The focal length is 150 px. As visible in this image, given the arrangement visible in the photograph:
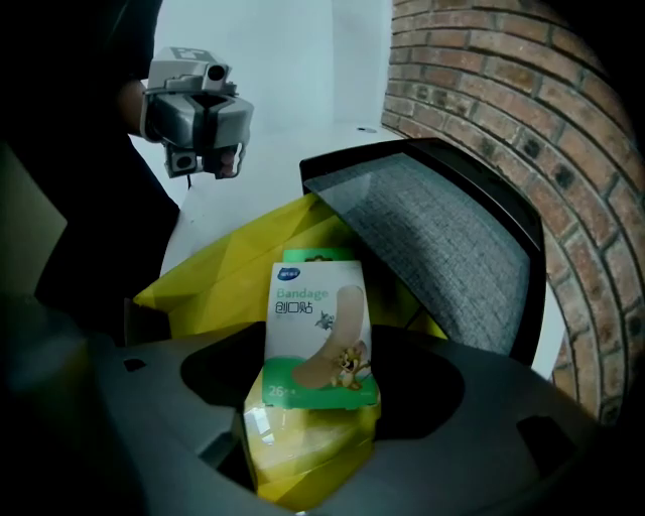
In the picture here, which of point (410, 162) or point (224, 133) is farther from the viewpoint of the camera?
point (410, 162)

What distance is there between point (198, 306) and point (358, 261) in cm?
15.9

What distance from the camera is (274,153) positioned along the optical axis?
1.018 feet

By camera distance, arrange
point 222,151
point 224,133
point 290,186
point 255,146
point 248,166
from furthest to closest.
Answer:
point 255,146 → point 248,166 → point 290,186 → point 222,151 → point 224,133

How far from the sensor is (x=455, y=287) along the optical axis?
0.234 feet

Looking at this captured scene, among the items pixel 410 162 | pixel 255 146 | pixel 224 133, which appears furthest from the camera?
pixel 255 146

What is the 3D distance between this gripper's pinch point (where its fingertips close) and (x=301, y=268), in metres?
0.043

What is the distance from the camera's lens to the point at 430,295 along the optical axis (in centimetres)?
7.1

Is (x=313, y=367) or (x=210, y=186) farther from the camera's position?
(x=210, y=186)

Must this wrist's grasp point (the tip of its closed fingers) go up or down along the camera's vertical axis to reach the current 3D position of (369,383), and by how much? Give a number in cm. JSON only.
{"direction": "down", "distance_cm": 2.2}

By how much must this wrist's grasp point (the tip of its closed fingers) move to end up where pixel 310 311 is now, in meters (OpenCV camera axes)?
(0.001, -0.015, -0.011)

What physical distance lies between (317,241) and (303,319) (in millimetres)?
81

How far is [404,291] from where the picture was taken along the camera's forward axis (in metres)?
0.121

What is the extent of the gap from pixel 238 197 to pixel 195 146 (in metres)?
0.167

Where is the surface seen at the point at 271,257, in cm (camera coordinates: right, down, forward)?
(-4.9, 0.4, 14.8)

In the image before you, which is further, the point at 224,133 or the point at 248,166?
the point at 248,166

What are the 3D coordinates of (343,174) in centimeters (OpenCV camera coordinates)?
(2.1, -7.4, 13.2)

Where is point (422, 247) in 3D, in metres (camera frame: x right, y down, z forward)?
(0.066, -0.004, 0.087)

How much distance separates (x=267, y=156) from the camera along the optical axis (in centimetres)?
30.3

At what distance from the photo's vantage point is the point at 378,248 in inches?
3.49

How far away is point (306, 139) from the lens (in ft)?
1.173

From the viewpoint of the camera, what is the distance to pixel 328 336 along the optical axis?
8.7cm

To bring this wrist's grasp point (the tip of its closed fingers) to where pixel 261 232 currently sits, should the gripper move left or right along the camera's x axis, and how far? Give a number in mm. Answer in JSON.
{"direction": "left", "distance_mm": 47}

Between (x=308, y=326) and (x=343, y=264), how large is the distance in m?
0.051

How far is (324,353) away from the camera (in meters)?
0.081

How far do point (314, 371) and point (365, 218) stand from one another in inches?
4.04

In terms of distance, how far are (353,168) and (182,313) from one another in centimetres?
22.6
